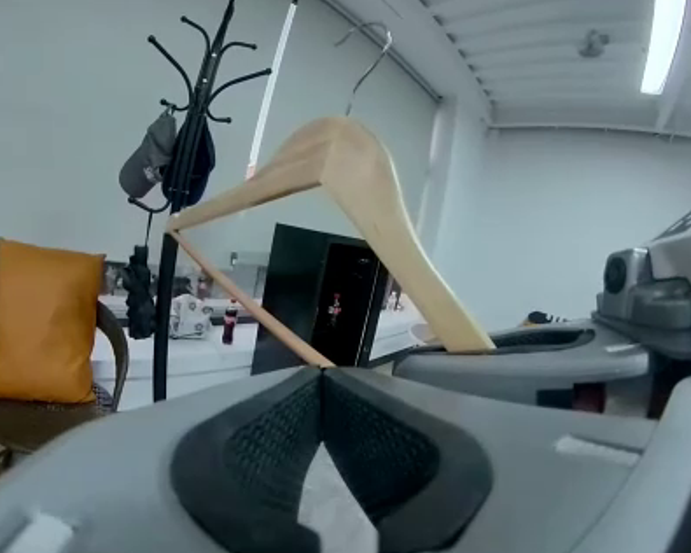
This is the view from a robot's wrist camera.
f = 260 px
distance camera point (x=480, y=142)
No need to be exact. Write numbers in words. Nine feet
What's the range from the camera to point (x=81, y=153)? No need to be exact. Write numbers in words. Two feet
Estimate the camera's range to point (x=513, y=258). No need to be exact. Write numbers in words. Ten feet
State how much farther from the camera point (x=460, y=163) is than point (x=490, y=41). No need to be exact. Write numbers in words. Three feet
Which one's further back, point (x=382, y=67) or point (x=473, y=154)? Point (x=473, y=154)
Point (x=81, y=153) is how far from point (x=480, y=142)? No need to be exact. Write numbers in words. Twelve feet
